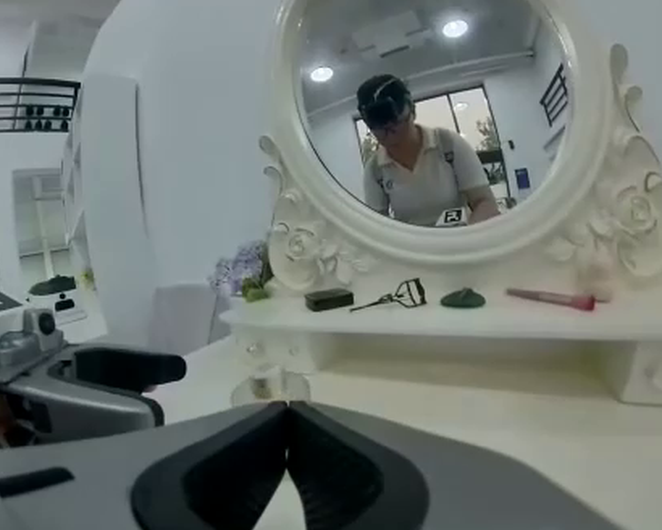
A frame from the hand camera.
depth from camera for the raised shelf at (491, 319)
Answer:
9.4 inches
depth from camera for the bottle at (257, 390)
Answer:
6.4 inches
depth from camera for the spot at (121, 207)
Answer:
29.4 inches
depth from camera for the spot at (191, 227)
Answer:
26.2 inches
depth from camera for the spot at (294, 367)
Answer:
13.2 inches
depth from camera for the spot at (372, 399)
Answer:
10.6 inches
